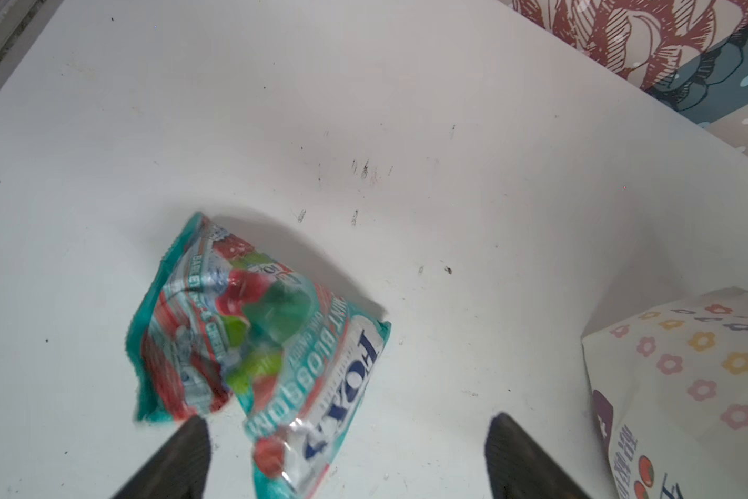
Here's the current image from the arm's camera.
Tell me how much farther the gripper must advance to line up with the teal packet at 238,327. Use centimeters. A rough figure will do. The teal packet at 238,327: 7 cm.
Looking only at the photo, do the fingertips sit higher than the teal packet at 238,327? No.
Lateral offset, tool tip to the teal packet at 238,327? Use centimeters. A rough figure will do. From here, 5 cm to the left.
